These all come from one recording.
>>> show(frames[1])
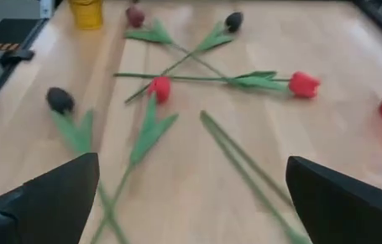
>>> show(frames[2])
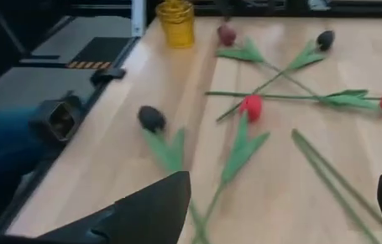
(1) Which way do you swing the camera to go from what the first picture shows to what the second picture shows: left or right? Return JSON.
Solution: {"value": "left"}
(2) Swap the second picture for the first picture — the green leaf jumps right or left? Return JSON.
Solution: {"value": "left"}
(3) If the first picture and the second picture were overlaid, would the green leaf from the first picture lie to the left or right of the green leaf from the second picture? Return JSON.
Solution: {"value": "left"}
